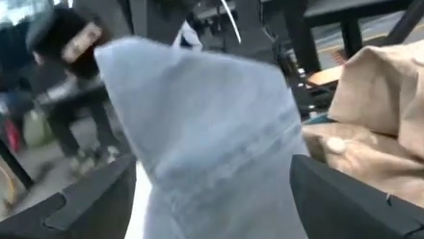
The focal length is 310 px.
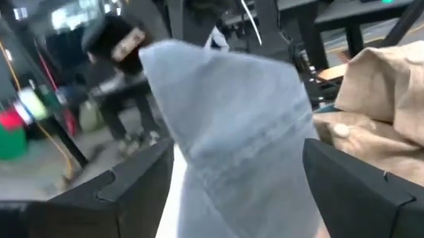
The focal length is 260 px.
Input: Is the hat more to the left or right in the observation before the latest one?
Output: Right.
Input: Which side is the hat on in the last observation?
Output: Right.
